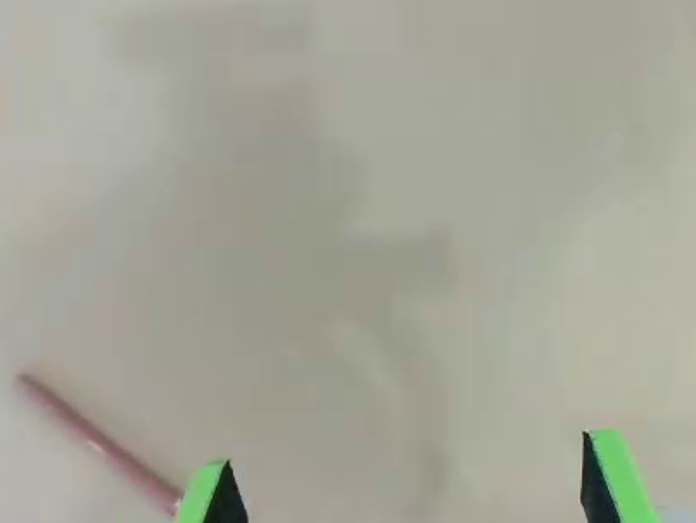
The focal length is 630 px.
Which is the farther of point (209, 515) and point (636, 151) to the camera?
point (636, 151)

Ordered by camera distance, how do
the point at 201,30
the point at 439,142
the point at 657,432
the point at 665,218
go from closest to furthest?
the point at 201,30 < the point at 439,142 < the point at 665,218 < the point at 657,432

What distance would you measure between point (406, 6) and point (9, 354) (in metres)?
0.246

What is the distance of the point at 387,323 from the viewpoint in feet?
0.956

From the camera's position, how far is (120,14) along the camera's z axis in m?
0.247

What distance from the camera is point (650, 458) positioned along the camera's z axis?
0.331 meters

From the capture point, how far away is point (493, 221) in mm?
288

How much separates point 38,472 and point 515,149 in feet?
0.944

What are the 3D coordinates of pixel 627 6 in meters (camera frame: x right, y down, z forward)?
(0.136, -0.129, 0.273)

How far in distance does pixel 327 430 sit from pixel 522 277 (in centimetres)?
12.1

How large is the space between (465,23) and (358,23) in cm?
4.9

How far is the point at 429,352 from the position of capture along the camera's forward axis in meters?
0.297

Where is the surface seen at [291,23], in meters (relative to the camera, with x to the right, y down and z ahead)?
(-0.026, -0.103, 0.257)

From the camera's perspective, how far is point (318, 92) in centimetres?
26.5

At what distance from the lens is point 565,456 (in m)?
0.321

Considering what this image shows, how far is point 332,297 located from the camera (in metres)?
0.285

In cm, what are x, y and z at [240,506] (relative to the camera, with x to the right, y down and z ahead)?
(-2.8, 6.1, 14.9)

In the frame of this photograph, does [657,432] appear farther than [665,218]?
Yes

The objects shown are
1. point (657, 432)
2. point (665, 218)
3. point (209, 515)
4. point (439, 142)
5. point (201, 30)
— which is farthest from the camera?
point (657, 432)

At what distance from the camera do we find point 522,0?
0.875 ft

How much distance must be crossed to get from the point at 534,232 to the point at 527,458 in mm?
124

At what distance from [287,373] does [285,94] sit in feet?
0.418

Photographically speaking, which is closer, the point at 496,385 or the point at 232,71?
the point at 232,71
